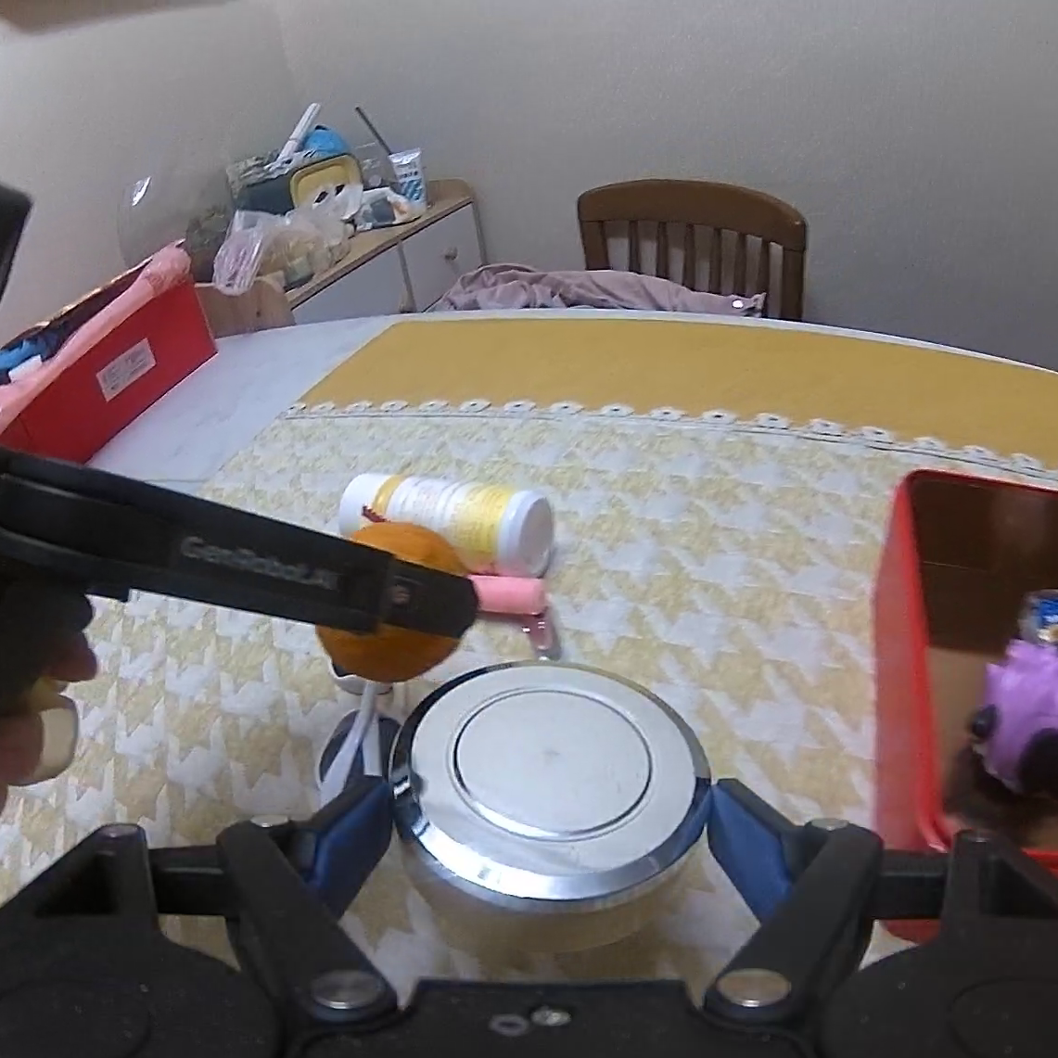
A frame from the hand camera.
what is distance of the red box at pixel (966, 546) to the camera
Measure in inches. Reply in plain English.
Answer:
The distance between the lens and the red box at pixel (966, 546) is 11.2 inches.
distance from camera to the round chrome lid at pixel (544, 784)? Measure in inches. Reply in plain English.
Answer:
The round chrome lid at pixel (544, 784) has a depth from the camera of 5.1 inches.
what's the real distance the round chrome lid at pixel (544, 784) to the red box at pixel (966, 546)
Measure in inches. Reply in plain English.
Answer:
The Euclidean distance from the round chrome lid at pixel (544, 784) to the red box at pixel (966, 546) measures 10.2 inches.
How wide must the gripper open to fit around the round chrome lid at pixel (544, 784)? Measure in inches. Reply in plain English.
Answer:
A gripper closing on the round chrome lid at pixel (544, 784) needs an opening of about 2.4 inches.
